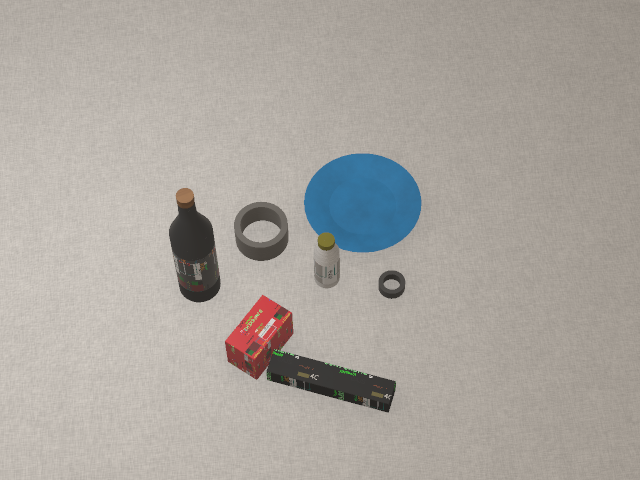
* **the box at (331,380) camera range:** 2.58 m.
* **more distant of the bottle at (194,250) / the spot at (63,33):** The spot at (63,33).
* **range to the spot at (180,395):** 2.61 m.
* **the plate at (363,202) camera distance:** 2.81 m.
* **the plate at (363,202) to the bottle at (194,250) straight line:** 0.40 m.
* **the spot at (589,262) distance from viewpoint:** 2.74 m.
* **lens-to-spot at (317,365) distance:** 2.60 m.
* **range to the spot at (325,34):** 3.02 m.
